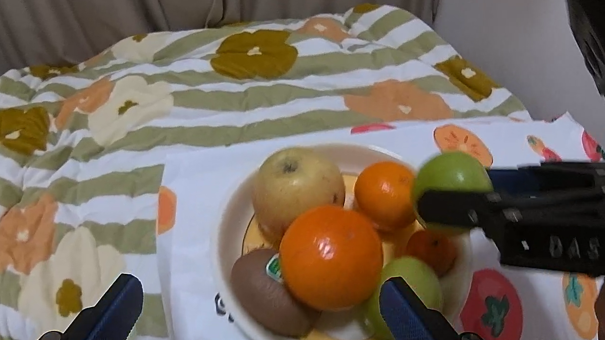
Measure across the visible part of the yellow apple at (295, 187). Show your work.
Real size ≈ 6.8 cm
Opposite edges: (254, 214), (334, 163)
Size in the image = √((334 - 254)² + (214 - 163)²) = 95 px
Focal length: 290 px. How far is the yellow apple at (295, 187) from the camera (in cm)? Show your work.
Depth = focal length × real size / size in the image = 290 × 6.8 / 95 = 20.8 cm
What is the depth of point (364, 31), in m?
0.933
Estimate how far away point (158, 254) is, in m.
0.229
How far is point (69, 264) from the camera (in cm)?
44.2
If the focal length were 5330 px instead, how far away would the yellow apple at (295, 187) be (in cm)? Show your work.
Depth = focal length × real size / size in the image = 5330 × 6.8 / 95 = 381.5 cm
